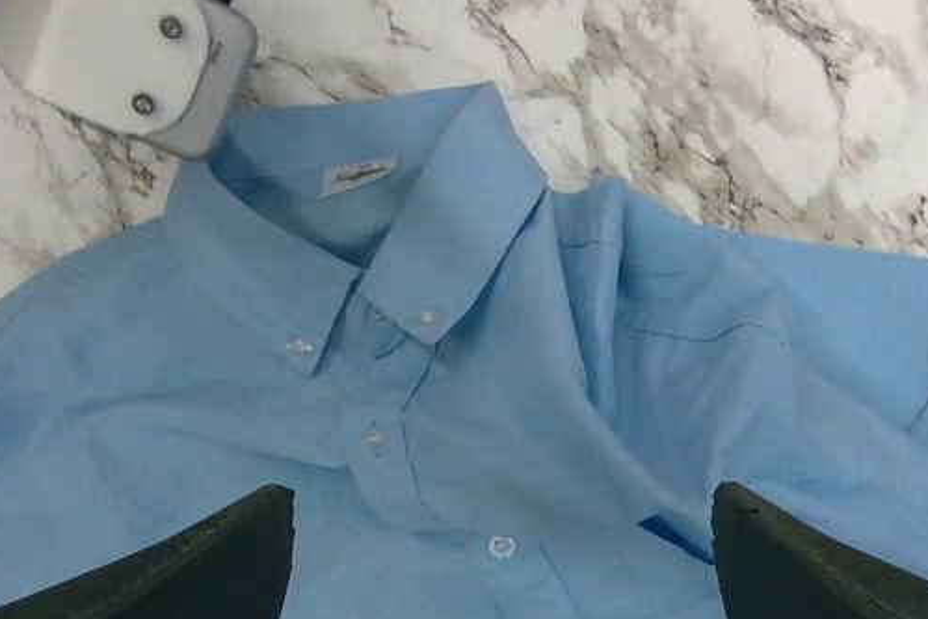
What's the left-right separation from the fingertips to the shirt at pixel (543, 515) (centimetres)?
1.1 to the right

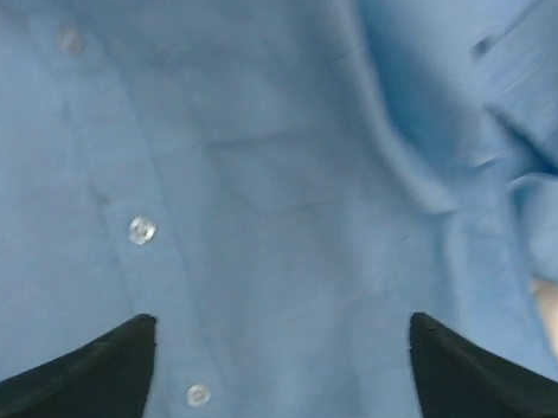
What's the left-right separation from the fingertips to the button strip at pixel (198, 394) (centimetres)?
4.3 to the left

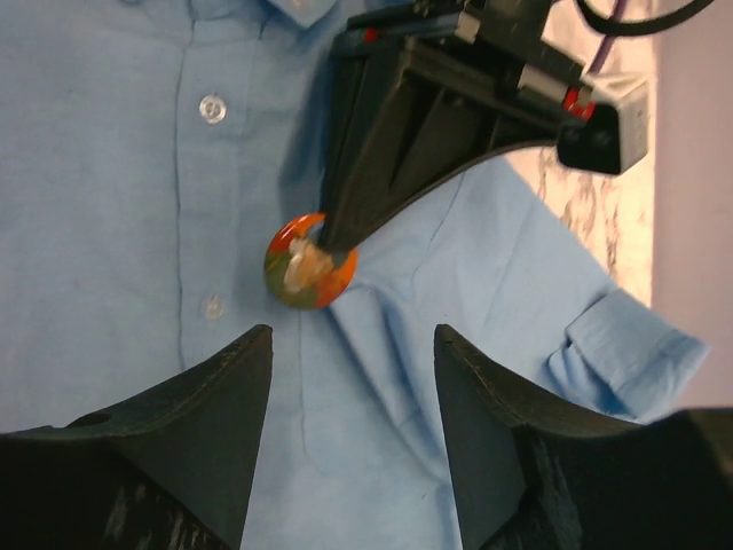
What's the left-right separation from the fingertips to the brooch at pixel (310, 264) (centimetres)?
1.9 to the left

